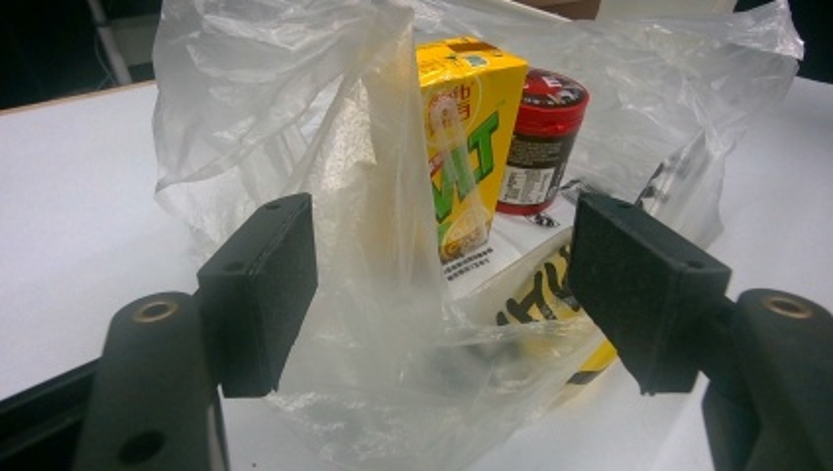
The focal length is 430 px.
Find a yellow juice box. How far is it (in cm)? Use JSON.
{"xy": [472, 75], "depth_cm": 17.3}
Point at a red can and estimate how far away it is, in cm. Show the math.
Pixel: (556, 97)
Edge pixels: (526, 214), (561, 75)
Apparent span = sqrt((561 - 526)^2 + (214 - 75)^2) = 143 px
Real span ≈ 8.7 cm
Depth = focal length * real span / apparent span = 430 * 8.7 / 143 = 26.2 cm
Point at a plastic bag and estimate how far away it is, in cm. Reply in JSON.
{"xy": [368, 387], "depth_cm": 16.6}
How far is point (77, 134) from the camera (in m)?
0.324
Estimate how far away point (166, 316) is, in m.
0.068
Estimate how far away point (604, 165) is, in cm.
31.0
